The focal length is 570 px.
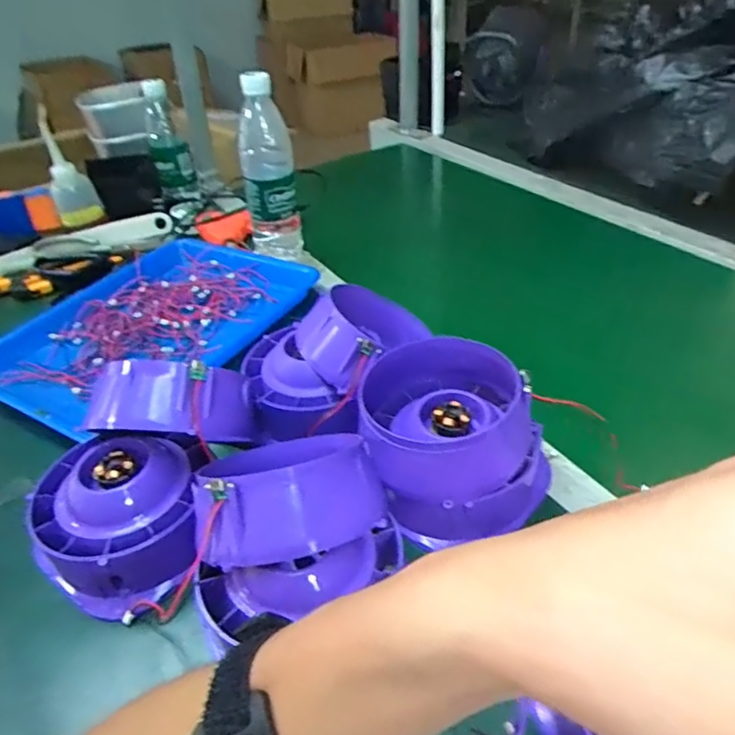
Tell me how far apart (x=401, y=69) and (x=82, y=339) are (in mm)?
811

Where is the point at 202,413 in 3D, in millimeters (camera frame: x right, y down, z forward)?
(-113, 32, 392)

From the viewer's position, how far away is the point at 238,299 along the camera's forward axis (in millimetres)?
676

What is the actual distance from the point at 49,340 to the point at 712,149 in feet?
2.600

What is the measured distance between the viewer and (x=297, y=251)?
0.773 m

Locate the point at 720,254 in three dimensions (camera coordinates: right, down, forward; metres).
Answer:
(0.440, -0.141, 0.710)

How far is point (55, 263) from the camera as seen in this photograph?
76.7 cm

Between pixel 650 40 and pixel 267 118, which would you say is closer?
pixel 267 118

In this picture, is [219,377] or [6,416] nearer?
[219,377]

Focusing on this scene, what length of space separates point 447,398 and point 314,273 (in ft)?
0.993

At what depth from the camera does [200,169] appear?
3.191 feet

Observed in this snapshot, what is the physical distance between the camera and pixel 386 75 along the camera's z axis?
45.18 inches

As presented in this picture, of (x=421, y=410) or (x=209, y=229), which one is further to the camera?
(x=209, y=229)

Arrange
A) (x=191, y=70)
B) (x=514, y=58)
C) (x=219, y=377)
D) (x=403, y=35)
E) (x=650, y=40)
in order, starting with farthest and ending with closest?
1. (x=514, y=58)
2. (x=403, y=35)
3. (x=191, y=70)
4. (x=650, y=40)
5. (x=219, y=377)

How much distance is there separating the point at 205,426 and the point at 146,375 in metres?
0.060

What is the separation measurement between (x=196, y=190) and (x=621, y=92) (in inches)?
26.76

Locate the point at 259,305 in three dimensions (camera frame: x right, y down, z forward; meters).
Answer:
(-0.132, -0.075, 0.691)

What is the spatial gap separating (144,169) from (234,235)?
23.0cm

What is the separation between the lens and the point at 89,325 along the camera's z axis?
647mm

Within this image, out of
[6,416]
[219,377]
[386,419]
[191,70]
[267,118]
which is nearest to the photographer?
[219,377]

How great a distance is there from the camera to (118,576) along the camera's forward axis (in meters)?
0.385

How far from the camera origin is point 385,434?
394 mm

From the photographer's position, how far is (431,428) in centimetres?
42.7
